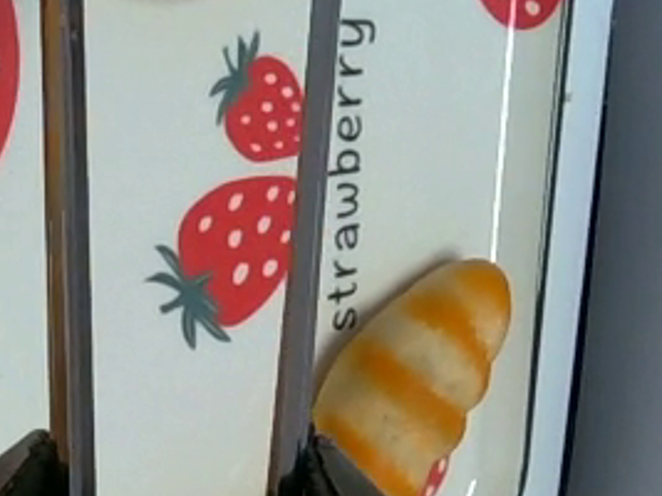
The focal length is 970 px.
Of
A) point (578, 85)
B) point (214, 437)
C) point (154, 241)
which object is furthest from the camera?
point (578, 85)

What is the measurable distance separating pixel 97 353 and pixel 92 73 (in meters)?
0.080

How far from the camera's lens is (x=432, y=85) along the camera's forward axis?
36.0 centimetres

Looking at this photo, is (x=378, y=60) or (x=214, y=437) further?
(x=378, y=60)

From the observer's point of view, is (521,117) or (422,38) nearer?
(422,38)

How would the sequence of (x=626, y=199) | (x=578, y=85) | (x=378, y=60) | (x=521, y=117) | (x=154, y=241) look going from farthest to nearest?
1. (x=626, y=199)
2. (x=578, y=85)
3. (x=521, y=117)
4. (x=378, y=60)
5. (x=154, y=241)

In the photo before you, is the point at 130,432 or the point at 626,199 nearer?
the point at 130,432

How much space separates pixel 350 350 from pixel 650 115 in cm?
20.3

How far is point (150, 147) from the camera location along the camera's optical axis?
280 mm

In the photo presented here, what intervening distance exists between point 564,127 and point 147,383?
0.694ft

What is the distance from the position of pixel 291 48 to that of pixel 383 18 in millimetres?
42

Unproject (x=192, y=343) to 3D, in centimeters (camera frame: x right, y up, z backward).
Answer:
(-4.4, -3.0, -30.3)

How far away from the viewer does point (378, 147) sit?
347 mm

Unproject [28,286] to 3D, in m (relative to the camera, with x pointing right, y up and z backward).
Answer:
(-0.083, -0.010, -0.259)

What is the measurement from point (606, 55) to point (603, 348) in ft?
0.474

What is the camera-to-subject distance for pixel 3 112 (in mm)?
246

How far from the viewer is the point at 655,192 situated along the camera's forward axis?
0.464 metres

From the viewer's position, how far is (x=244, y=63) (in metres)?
0.299

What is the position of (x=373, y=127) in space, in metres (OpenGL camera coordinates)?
(0.014, 0.041, -0.343)

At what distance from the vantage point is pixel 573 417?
0.509m

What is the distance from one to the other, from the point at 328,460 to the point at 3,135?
157mm

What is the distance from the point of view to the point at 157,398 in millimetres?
297

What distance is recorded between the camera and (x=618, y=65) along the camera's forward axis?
18.49 inches
